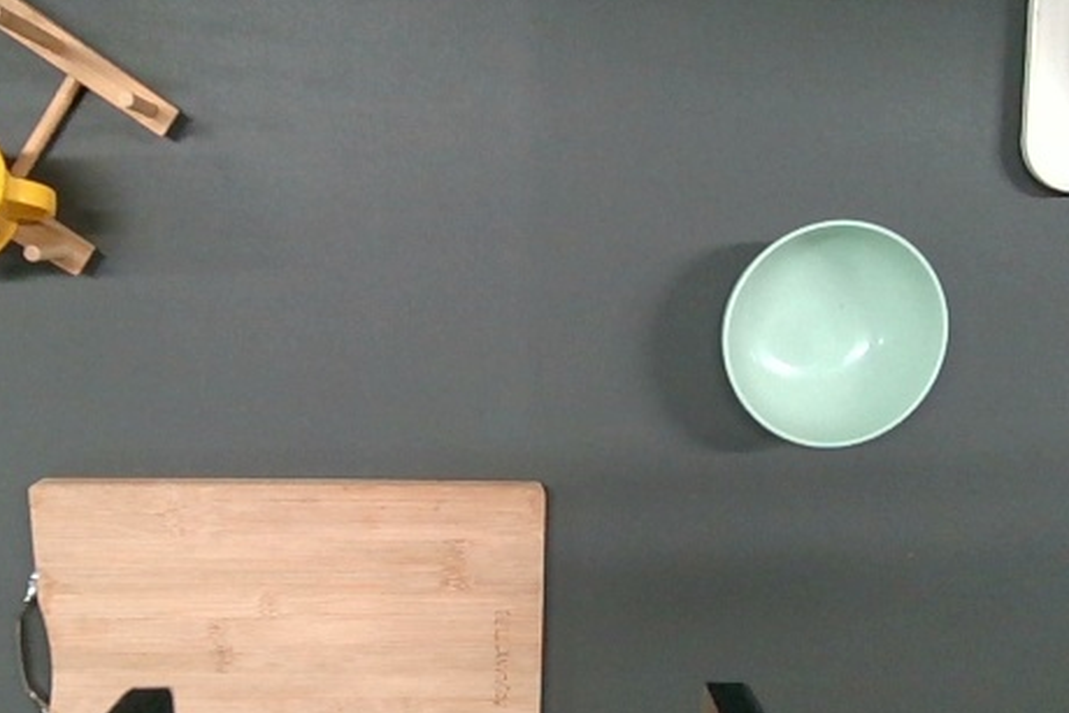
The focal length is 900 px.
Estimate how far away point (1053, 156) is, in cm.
56.1
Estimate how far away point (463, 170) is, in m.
0.558
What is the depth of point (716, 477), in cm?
59.7
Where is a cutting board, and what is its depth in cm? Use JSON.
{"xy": [340, 635], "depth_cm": 59.8}
